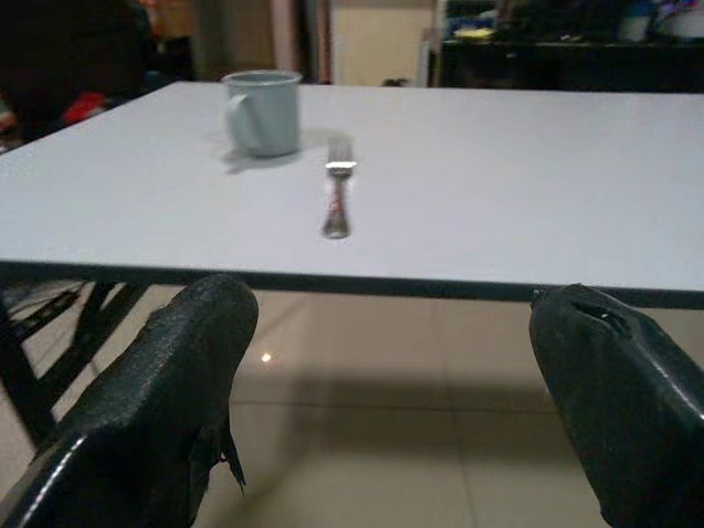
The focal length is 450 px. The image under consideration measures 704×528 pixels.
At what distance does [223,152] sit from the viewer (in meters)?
0.469

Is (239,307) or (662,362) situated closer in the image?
(662,362)

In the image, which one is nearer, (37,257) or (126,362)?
(126,362)

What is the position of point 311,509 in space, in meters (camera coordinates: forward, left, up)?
(0.780, 0.071, -0.429)

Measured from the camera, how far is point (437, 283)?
0.273 meters

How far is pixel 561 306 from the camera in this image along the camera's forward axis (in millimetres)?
86

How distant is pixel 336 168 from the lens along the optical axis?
0.421 m

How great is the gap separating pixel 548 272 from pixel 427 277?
7.6 cm

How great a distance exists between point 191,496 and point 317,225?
0.879ft

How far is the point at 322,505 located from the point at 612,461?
82.3 centimetres

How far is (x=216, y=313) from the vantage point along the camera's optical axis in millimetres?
80

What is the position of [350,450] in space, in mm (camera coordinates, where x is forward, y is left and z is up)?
(873, 3, -363)

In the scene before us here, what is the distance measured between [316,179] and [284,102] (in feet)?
0.306

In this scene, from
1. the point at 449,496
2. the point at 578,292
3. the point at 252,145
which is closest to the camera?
the point at 578,292

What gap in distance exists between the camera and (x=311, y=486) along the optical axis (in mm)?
814

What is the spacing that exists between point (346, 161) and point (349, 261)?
0.174m

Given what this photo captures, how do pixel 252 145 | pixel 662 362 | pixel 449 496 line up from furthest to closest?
pixel 449 496, pixel 252 145, pixel 662 362

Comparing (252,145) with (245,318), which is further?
(252,145)

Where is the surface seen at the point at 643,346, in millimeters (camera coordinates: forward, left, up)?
(68, -44, -13)

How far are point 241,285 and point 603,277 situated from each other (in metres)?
0.250

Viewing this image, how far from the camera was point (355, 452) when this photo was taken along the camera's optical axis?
0.869 meters

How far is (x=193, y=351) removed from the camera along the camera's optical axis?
7.1cm

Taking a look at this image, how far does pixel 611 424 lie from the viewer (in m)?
0.071
